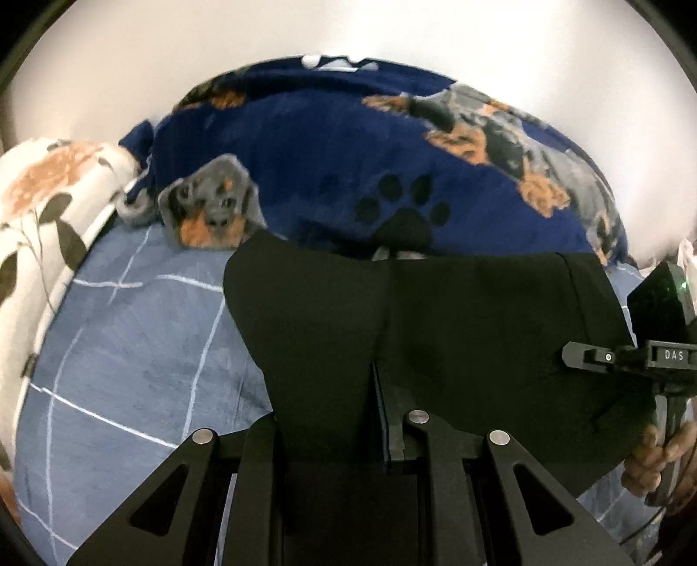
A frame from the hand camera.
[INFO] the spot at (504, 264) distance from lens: 6.4 inches.
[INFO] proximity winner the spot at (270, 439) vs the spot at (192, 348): The spot at (270, 439).
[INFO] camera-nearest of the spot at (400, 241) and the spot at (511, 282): The spot at (511, 282).
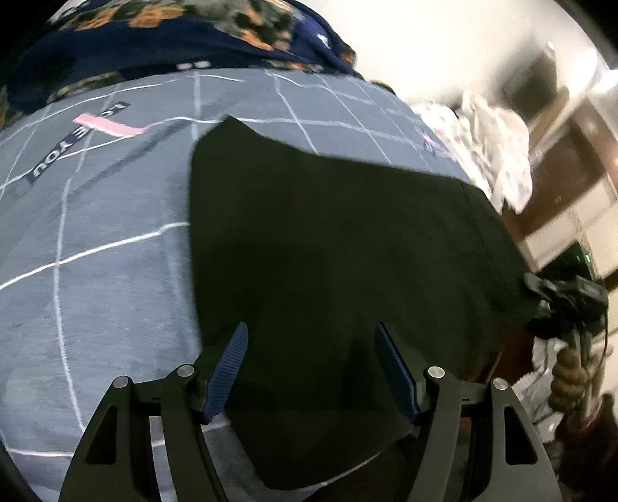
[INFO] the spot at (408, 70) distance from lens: 23.1 inches.
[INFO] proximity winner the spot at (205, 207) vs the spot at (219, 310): The spot at (219, 310).
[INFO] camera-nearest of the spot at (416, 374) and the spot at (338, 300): The spot at (416, 374).
